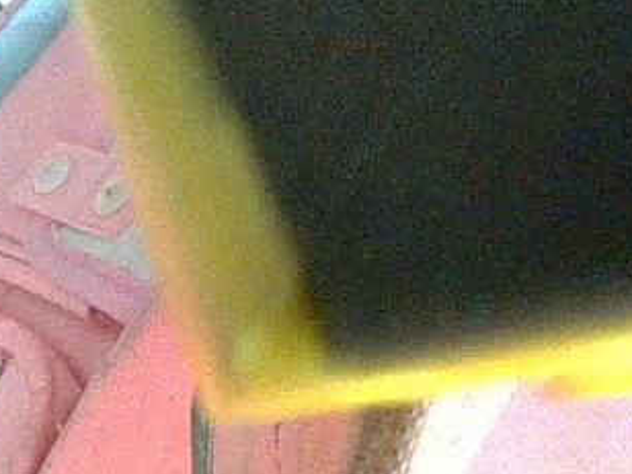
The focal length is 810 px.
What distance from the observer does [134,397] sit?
0.17 m

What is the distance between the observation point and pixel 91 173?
0.24 metres

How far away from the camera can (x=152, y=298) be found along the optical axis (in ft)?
0.65

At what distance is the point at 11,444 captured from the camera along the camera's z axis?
0.20 m

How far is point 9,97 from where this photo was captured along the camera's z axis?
287 mm

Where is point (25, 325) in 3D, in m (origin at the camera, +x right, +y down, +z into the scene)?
(-0.083, 0.025, 0.228)

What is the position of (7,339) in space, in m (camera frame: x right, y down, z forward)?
(-0.087, 0.029, 0.224)

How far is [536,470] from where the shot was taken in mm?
156

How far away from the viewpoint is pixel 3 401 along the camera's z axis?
0.690 feet

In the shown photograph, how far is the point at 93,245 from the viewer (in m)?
0.22

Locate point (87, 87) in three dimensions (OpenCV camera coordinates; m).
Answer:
(-0.074, -0.048, 0.266)

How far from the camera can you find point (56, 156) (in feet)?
0.82
